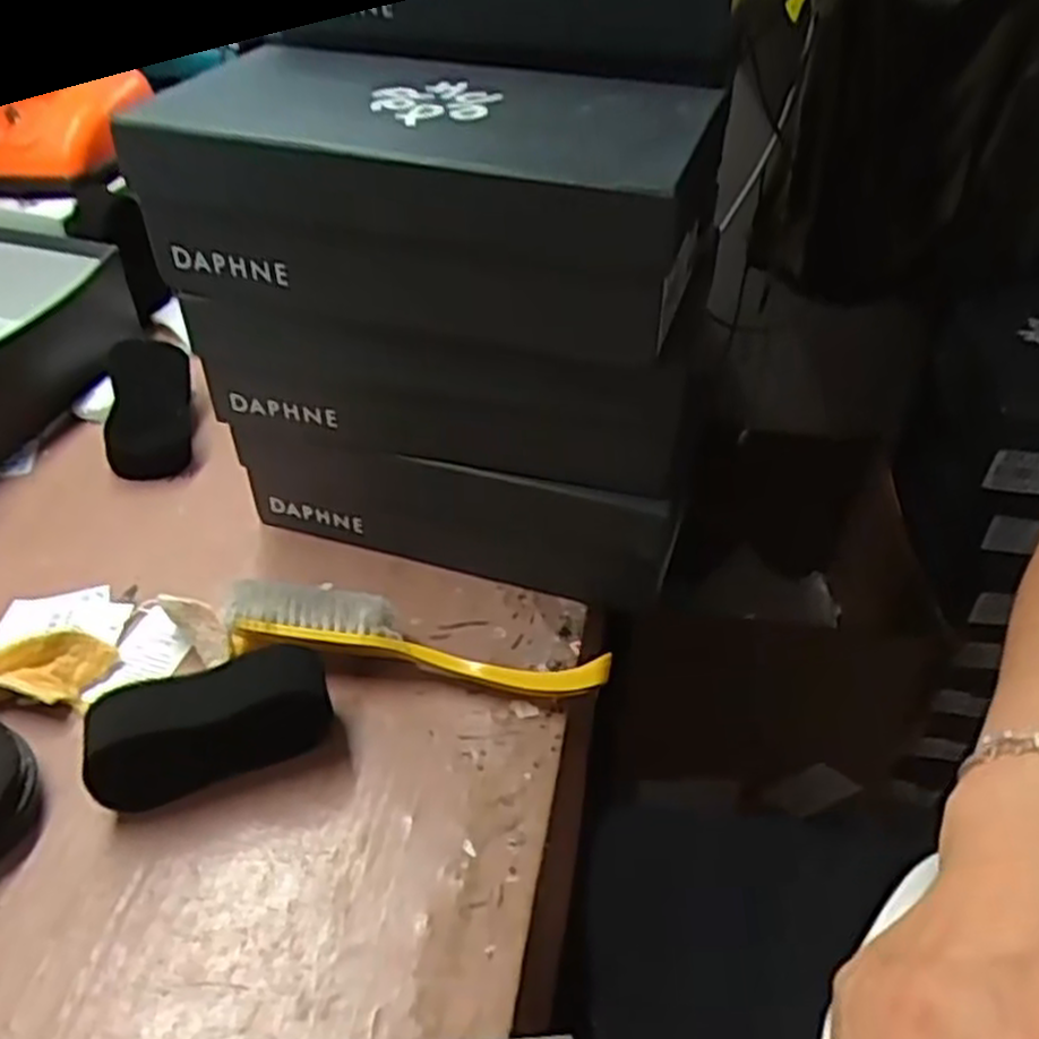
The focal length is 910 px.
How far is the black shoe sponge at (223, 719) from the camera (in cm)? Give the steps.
Edges: (82, 765), (329, 695)
Actual size ≈ 14.0 cm
Apparent size = √((329 - 82)² + (765 - 695)²) = 257 px
Distance = focal length × actual size / apparent size = 910 × 14.0 / 257 = 49.6 cm
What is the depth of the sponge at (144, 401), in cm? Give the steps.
Edges: (147, 338), (146, 481)
Actual size ≈ 11.5 cm
Apparent size = √((147 - 146)² + (481 - 338)²) = 143 px
Distance = focal length × actual size / apparent size = 910 × 11.5 / 143 = 73.2 cm
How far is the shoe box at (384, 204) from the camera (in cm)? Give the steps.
Edges: (114, 134), (713, 200)
Actual size ≈ 34.4 cm
Apparent size = √((713 - 114)² + (200 - 134)²) = 603 px
Distance = focal length × actual size / apparent size = 910 × 34.4 / 603 = 51.9 cm
